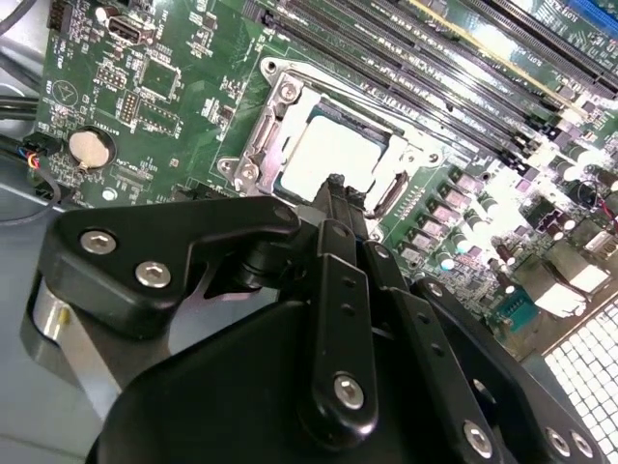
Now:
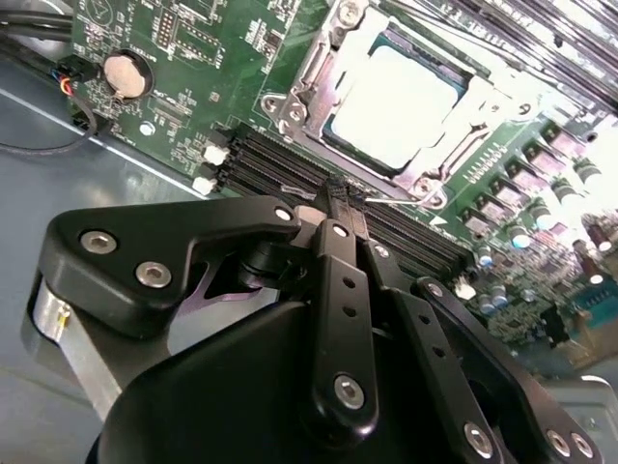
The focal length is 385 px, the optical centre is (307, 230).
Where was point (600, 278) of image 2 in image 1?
[512, 289]
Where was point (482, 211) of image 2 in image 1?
[413, 242]
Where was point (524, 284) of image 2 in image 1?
hidden
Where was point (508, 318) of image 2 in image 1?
hidden
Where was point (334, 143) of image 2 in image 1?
[284, 195]
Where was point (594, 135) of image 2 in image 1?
[487, 175]
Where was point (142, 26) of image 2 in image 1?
[106, 106]
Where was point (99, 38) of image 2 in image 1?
[64, 116]
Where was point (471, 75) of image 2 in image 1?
[390, 134]
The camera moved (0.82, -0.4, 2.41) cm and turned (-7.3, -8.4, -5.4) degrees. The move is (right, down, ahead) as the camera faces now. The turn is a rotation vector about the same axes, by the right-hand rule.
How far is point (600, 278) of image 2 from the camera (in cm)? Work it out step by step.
Same point in image 1: (512, 289)
Lens distortion: small
Without the rotation = (512, 289) rotated by (7.3, 8.4, 5.4) degrees = (582, 266)
Parallax in x = 582 - 600 = -18 px
Pixels from centre = 582 - 307 = 275 px
Depth = (focal length * move right - pixels from centre * move ahead) / parallax = (385 * 0.82 - 275 * 2.41) / (-18) = (315.7 - 662.75) / (-18) = -347.05 / (-18) = 19.3 cm
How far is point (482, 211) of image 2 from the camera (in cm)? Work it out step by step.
Same point in image 1: (413, 242)
Lens distortion: small
Without the rotation = (413, 242) rotated by (7.3, 8.4, 5.4) degrees = (478, 205)
Parallax in y = 205 - 211 = -6 px, too small to triangulate
Estimated depth ≈ 18.4 cm
